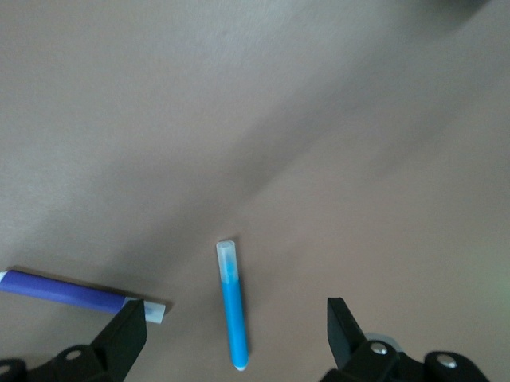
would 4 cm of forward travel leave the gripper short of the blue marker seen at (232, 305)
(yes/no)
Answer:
yes
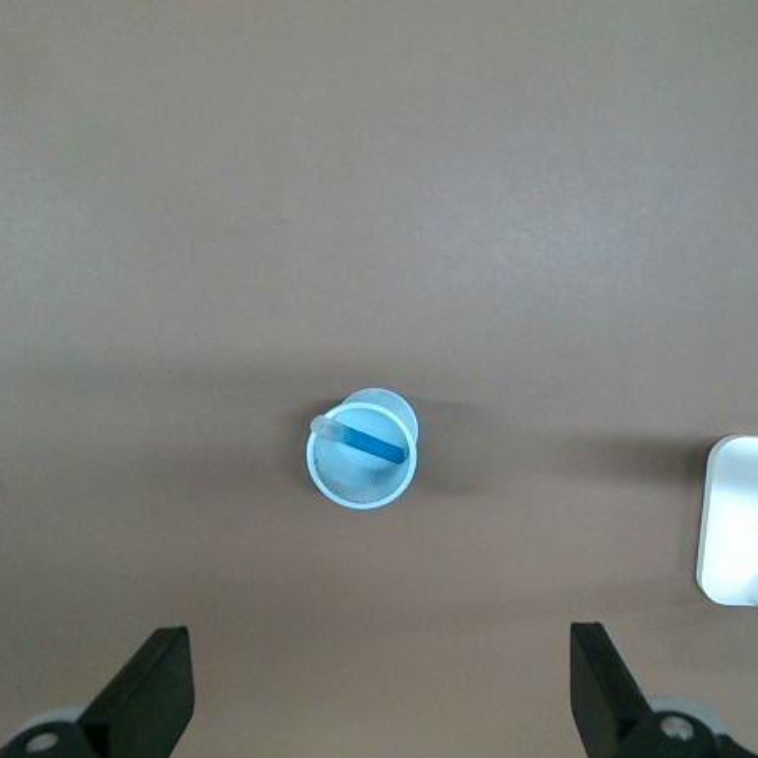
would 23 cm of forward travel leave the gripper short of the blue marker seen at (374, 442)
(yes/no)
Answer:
yes
